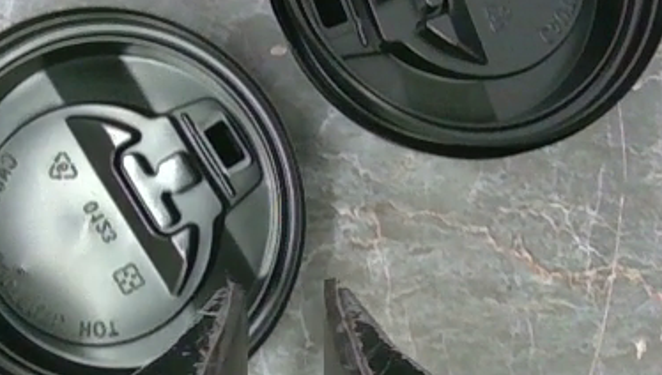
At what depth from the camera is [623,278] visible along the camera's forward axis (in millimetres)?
201

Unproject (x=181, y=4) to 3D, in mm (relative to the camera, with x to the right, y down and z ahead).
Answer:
(-37, -45, 190)

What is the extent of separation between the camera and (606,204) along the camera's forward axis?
0.660 feet

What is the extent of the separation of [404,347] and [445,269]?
0.022m

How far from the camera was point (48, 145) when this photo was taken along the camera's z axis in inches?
7.11

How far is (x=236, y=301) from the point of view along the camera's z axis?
5.27 inches

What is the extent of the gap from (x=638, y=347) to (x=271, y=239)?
0.100 metres

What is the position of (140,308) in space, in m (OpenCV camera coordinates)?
(-0.047, 0.030, 0.185)

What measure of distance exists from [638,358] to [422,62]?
98 mm

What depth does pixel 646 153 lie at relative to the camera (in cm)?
20.3

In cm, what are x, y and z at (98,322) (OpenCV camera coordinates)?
(-5.7, 3.3, 18.4)

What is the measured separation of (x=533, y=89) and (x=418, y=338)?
6.7cm

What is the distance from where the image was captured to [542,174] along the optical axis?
199mm

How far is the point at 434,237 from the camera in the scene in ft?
0.642

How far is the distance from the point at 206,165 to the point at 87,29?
4.1 cm

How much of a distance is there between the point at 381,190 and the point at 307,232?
22 millimetres

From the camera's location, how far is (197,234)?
0.183 m

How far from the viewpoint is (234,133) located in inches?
7.26
